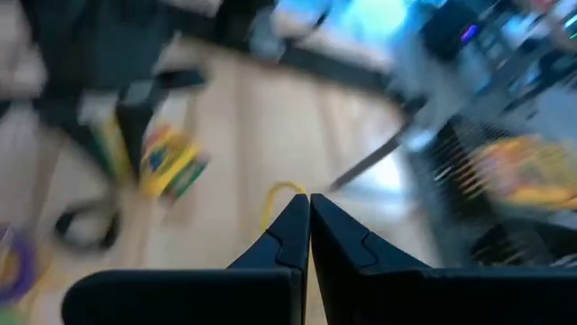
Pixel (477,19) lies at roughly 2642 mm from the camera.
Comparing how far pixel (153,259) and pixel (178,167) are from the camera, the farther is pixel (178,167).
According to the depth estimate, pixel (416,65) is 2617 mm from the camera.
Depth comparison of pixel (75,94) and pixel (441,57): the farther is pixel (441,57).
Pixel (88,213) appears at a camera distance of 265 mm.
